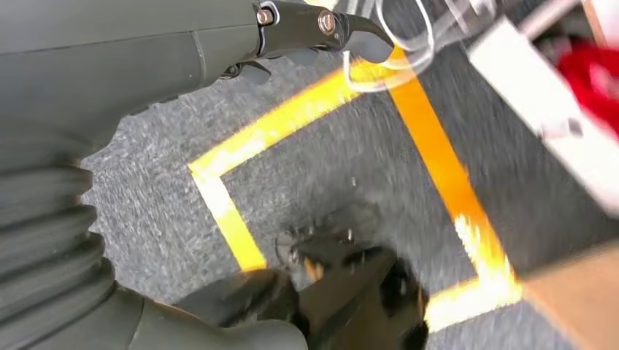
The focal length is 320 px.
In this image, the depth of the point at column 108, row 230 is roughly 1024 mm.
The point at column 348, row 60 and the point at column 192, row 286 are 850 mm apart.
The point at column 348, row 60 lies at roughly 894 mm from the camera.
